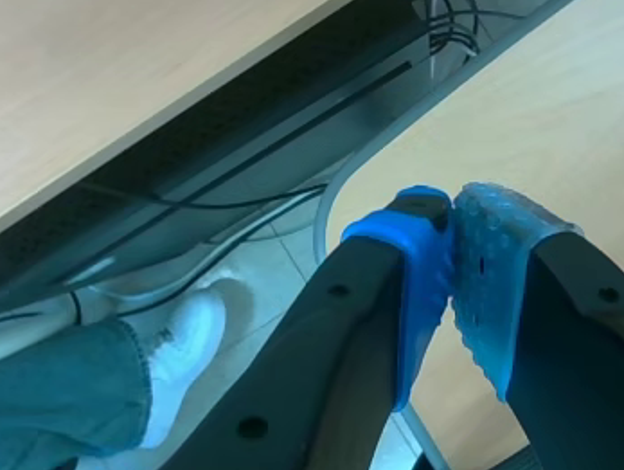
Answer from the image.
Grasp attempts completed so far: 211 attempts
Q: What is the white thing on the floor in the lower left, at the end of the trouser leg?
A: A white shoe
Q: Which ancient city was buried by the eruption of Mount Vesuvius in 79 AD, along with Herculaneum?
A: Pompeii was buried along with Herculaneum when Vesuvius erupted in 79 AD.
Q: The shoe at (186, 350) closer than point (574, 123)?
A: Nope
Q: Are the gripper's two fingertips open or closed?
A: Closed together
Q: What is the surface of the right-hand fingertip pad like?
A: Covered in small raised bumps
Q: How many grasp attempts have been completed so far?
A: 211 attempts
